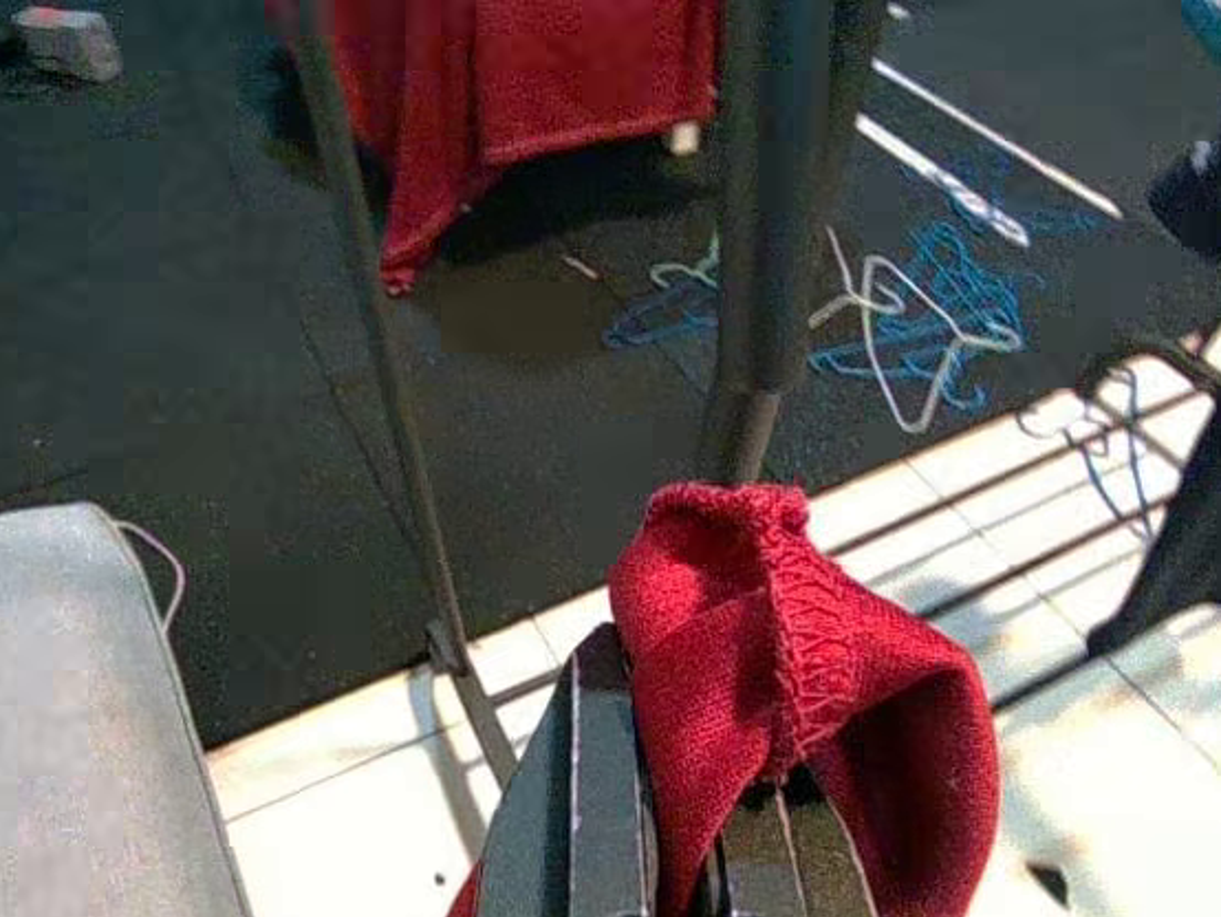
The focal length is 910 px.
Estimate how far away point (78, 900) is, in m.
0.47
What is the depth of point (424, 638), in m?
1.00
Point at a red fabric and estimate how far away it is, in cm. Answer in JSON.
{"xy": [770, 662], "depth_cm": 7.4}
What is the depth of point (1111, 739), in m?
0.93
